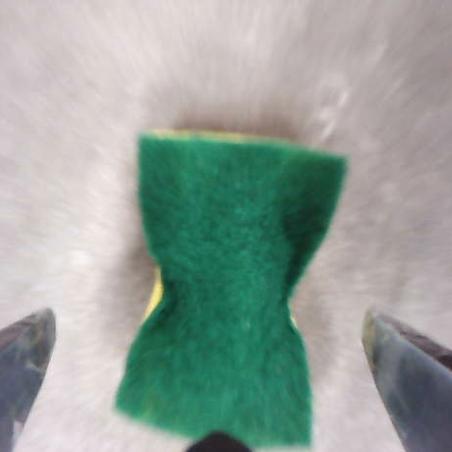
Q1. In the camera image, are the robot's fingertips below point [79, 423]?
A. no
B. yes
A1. A.

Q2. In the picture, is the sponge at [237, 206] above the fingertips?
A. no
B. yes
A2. B.

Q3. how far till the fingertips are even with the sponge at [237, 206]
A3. 1.5 centimeters

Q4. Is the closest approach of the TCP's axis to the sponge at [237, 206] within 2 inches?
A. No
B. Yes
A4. B.

